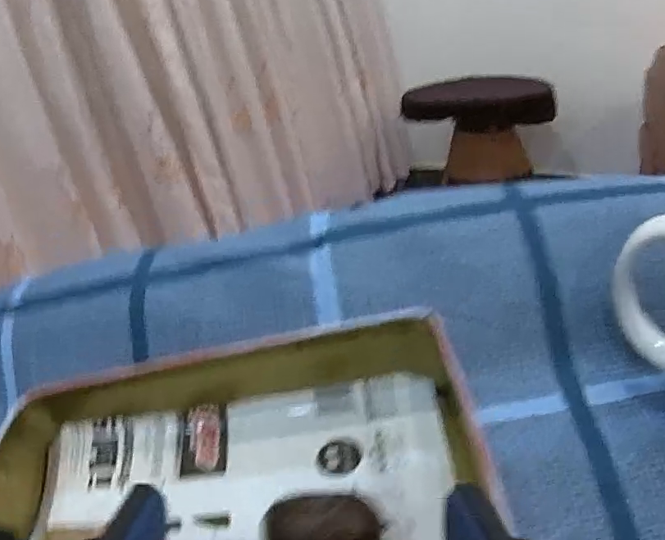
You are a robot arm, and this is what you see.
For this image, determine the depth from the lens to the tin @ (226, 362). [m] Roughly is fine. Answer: 0.21 m
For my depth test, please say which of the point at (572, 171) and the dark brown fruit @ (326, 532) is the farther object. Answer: The point at (572, 171)
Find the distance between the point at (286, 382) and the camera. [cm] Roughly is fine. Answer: 22 cm
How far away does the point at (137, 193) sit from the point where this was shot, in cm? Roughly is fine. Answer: 133 cm
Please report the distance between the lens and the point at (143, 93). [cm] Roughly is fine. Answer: 122 cm
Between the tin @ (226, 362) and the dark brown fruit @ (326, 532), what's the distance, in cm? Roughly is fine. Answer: 10 cm
